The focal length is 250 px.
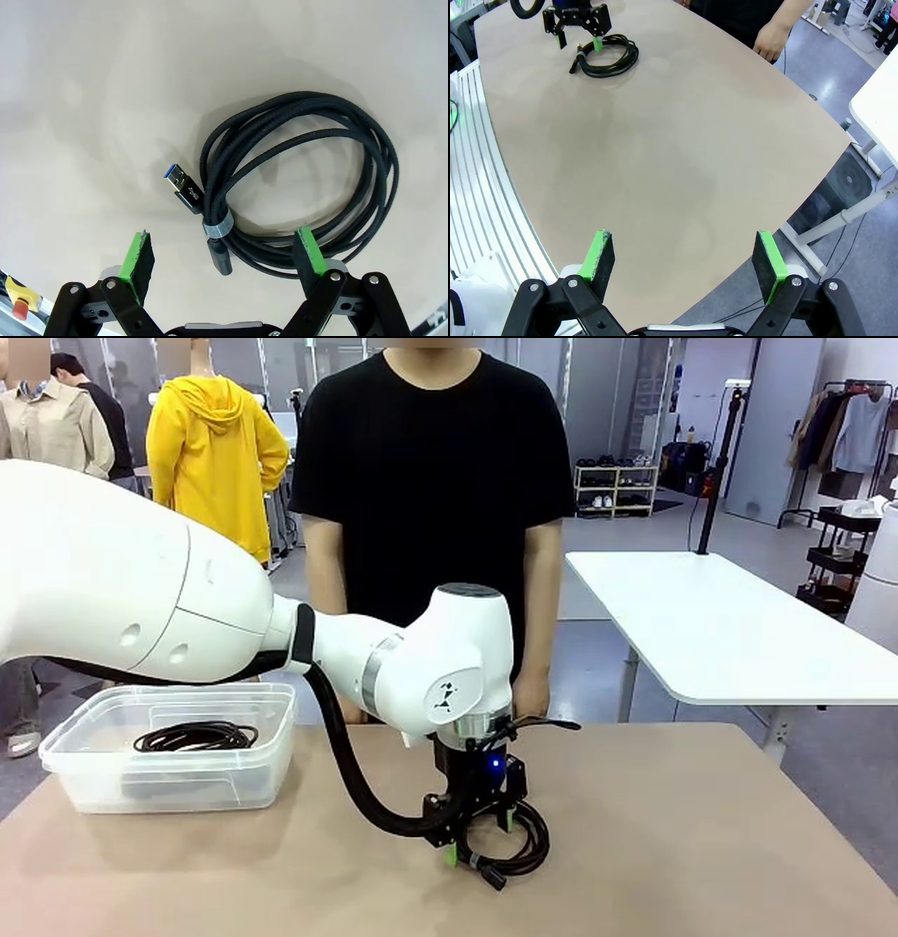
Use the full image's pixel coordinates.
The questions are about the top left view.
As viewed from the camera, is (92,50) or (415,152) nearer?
(92,50)

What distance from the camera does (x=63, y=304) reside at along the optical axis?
0.077 metres

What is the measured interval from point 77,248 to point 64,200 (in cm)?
5.1

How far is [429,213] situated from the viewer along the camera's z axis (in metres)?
0.189

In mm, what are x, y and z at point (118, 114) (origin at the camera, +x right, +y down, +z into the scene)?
(-63, -35, 141)

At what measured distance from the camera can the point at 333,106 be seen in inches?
5.05

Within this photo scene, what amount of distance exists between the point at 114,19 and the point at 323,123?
139mm

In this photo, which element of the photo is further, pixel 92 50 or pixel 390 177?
pixel 390 177

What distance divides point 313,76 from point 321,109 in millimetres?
21

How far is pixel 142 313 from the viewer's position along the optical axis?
0.077m

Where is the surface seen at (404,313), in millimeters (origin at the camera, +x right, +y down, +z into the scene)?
(293, 227, 286)

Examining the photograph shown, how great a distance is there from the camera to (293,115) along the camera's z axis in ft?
0.423

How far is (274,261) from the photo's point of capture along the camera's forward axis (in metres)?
0.178

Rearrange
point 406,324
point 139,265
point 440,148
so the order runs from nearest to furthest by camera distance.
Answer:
point 406,324 → point 139,265 → point 440,148

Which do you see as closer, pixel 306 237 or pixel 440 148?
pixel 306 237

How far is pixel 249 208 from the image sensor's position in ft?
0.569

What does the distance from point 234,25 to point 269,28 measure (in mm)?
20

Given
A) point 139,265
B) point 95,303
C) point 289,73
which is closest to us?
point 95,303

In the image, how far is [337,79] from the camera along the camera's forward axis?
0.135 metres

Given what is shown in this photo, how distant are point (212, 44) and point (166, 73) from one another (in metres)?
0.031

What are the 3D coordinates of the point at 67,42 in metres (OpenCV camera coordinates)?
(-0.094, -0.078, 0.118)

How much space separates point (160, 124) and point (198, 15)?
2.63 inches

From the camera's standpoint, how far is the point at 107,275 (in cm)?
10.2
